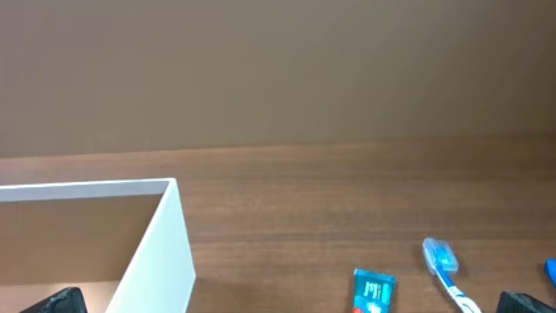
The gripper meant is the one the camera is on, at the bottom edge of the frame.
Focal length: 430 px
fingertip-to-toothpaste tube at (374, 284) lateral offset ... right by 5.8 centimetres
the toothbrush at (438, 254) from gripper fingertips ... 31.2 centimetres
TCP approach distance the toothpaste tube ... 20.1 centimetres
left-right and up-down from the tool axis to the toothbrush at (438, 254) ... right by 12.0 centimetres; down by 16.6 centimetres
